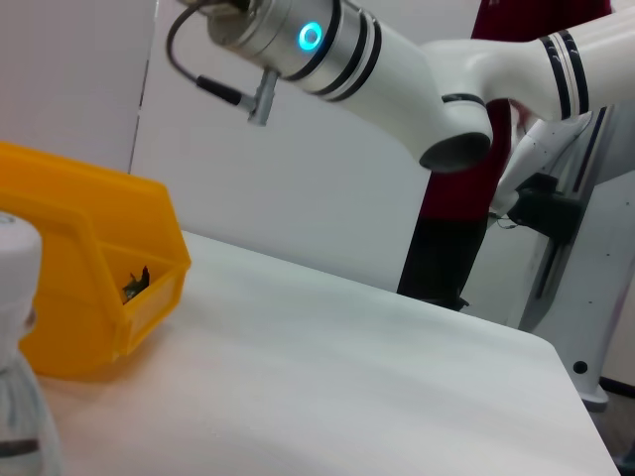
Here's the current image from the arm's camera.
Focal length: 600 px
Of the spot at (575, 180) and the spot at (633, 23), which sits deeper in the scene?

the spot at (575, 180)

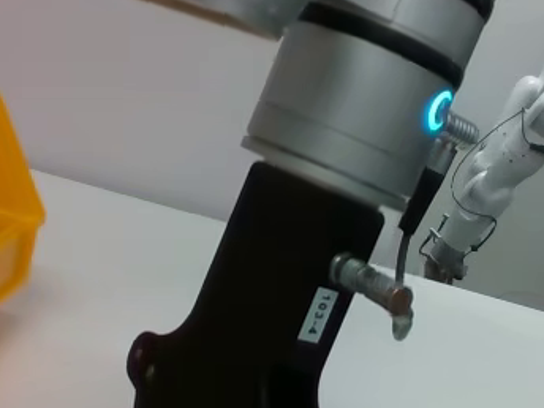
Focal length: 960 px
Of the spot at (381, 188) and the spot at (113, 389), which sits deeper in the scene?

the spot at (113, 389)

